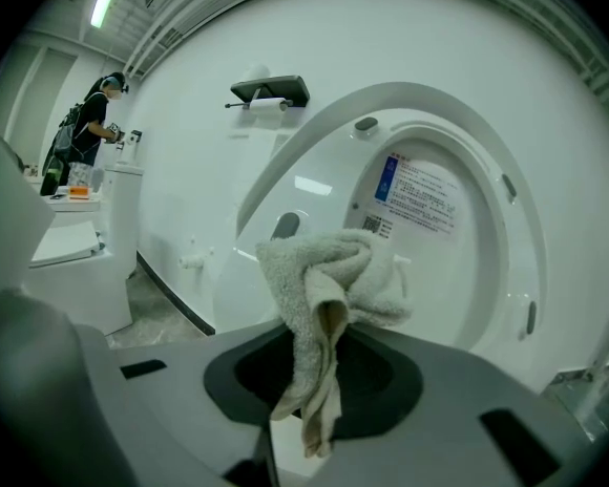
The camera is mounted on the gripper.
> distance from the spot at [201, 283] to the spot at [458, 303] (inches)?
33.7 inches
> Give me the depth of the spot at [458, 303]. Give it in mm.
163 millimeters
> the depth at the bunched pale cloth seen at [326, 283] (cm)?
8.7 centimeters
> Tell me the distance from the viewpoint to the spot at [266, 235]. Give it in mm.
148 millimeters
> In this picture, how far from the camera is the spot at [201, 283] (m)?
0.652 meters
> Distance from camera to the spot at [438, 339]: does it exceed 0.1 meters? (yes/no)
Yes
